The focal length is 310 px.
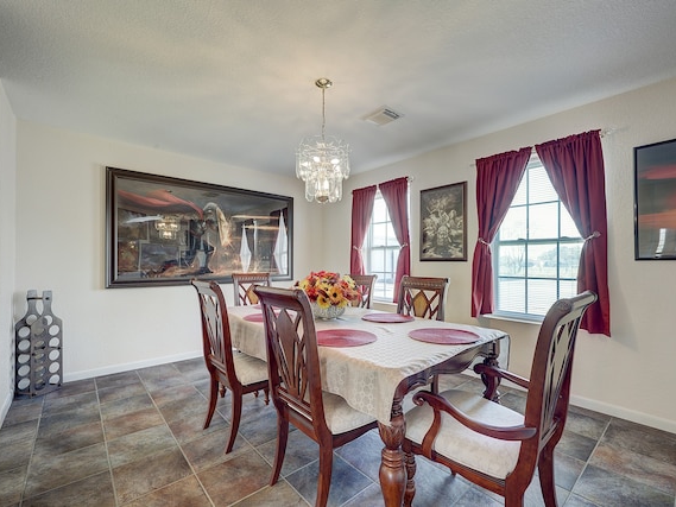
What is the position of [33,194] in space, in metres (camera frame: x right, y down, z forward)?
(-2.90, -0.57, 2.97)

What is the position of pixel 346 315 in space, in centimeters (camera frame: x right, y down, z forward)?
(7, 50, 257)

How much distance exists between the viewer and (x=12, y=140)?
2.76 meters

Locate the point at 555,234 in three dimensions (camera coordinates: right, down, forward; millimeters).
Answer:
(1981, -175, 2867)

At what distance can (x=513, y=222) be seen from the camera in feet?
10.3

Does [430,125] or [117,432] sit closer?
[117,432]

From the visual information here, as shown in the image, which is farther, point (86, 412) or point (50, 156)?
point (50, 156)

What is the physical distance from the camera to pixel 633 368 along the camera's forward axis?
2.40 metres

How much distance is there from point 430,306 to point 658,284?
1.62 m

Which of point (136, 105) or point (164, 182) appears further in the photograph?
point (164, 182)

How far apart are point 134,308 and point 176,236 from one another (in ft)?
3.00

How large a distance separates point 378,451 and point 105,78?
3.23 meters

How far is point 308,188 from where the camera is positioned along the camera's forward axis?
2.57 metres

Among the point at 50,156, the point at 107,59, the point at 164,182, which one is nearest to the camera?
the point at 107,59

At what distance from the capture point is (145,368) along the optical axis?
3.51 meters

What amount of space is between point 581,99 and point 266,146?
3.01m

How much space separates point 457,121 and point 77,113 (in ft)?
11.5

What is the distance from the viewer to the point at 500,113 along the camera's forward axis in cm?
282

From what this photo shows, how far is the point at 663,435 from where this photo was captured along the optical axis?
7.18 feet

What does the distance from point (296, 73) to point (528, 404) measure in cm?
231

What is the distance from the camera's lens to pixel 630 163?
2.42 m

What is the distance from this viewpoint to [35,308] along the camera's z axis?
9.39ft

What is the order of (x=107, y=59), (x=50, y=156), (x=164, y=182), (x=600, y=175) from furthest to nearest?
(x=164, y=182) → (x=50, y=156) → (x=600, y=175) → (x=107, y=59)
